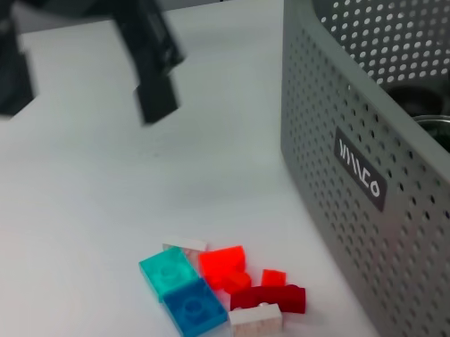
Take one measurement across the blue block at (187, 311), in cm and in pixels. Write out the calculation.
Real size ≈ 3.2 cm
Edge pixels: (172, 319), (216, 298)
Apparent size = √((216 − 172)² + (319 − 298)²) = 49 px
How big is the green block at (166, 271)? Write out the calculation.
Real size ≈ 3.1 cm
Edge pixels: (149, 283), (186, 259)
Apparent size = √((186 − 149)² + (283 − 259)²) = 44 px
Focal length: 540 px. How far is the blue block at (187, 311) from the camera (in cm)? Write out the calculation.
Distance = focal length × real size ÷ apparent size = 540 × 3.2 ÷ 49 = 35.3 cm
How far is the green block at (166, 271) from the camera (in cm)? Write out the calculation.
Distance = focal length × real size ÷ apparent size = 540 × 3.1 ÷ 44 = 38.0 cm
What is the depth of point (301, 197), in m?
0.421
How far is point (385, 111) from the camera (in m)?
0.259
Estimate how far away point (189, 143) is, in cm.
50.1
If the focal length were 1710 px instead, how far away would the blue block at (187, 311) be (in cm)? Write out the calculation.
Distance = focal length × real size ÷ apparent size = 1710 × 3.2 ÷ 49 = 111.7 cm
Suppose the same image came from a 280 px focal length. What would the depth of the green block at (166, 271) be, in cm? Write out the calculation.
Distance = focal length × real size ÷ apparent size = 280 × 3.1 ÷ 44 = 19.7 cm
